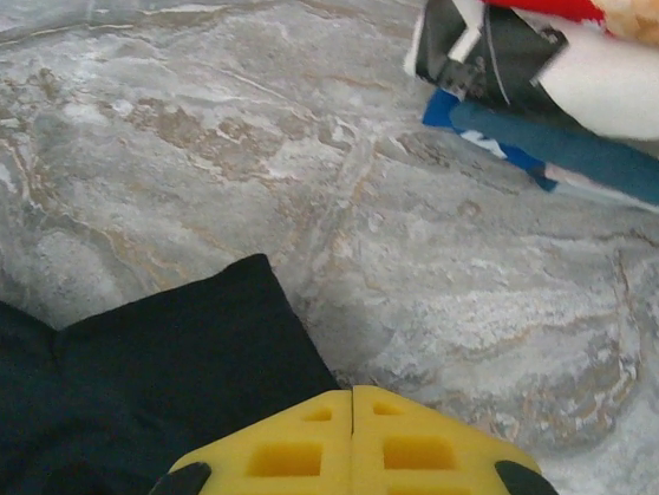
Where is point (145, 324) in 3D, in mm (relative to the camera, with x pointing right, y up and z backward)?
(-121, -51, -309)

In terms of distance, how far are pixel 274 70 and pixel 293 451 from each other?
0.31 m

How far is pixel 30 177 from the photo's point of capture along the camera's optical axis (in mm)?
352

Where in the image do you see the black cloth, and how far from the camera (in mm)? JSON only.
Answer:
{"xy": [145, 391], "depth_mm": 299}

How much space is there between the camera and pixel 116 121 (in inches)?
13.77

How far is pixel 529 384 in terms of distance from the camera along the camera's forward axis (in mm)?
278

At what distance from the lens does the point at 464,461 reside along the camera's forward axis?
6.3 cm

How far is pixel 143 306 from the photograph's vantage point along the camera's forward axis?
312 mm

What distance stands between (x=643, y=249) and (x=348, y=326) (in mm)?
192

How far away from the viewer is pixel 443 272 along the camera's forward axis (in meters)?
0.30

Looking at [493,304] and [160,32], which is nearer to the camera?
[493,304]

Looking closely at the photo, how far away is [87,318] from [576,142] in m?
0.32

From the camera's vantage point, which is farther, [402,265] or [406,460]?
[402,265]

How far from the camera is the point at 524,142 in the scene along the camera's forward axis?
0.24 metres

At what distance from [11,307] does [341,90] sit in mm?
277

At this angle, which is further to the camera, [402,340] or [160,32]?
[160,32]

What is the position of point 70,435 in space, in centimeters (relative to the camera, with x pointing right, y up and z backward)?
(-16.5, -12.0, -30.1)

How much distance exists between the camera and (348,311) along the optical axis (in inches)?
11.86
